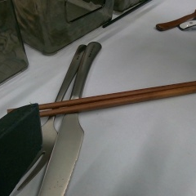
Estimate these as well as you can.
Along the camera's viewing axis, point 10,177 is 64 mm out.
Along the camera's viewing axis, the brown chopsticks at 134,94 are 182 mm out.
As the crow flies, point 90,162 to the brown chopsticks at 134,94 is 81 mm.
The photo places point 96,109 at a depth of 176 mm.
